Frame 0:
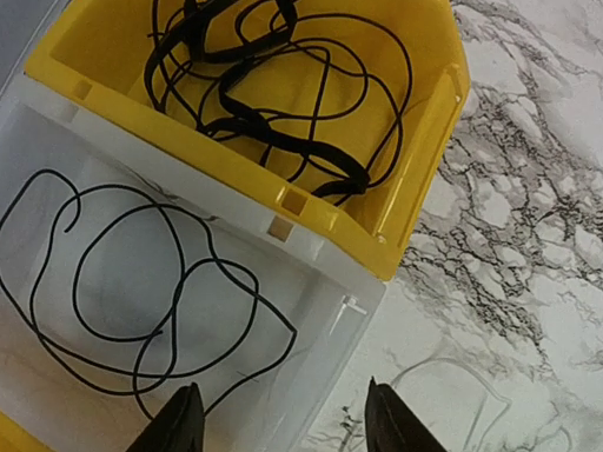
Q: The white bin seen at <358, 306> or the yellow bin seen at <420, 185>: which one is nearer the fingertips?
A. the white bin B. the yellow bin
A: A.
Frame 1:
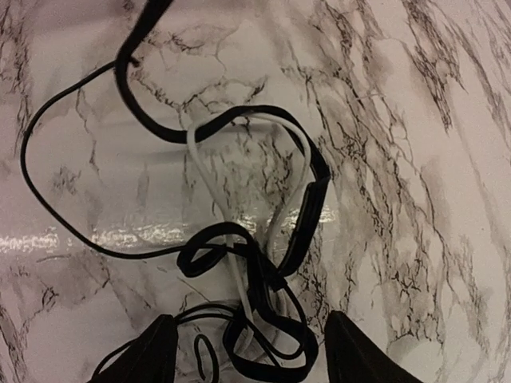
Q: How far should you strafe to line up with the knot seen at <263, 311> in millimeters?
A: 6 mm right
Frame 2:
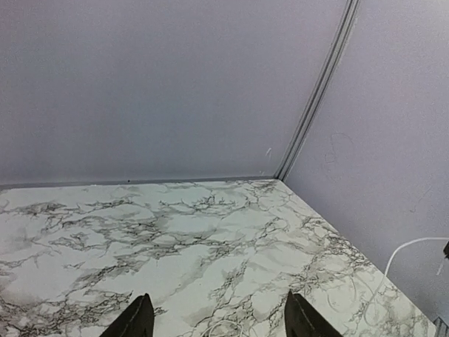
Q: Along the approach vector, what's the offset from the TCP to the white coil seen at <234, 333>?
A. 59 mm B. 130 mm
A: B.
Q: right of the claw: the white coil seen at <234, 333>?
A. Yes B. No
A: A.
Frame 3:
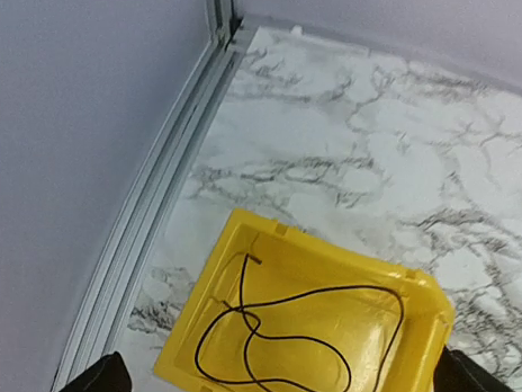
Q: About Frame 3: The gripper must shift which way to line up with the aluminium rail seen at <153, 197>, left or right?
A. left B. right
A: A.
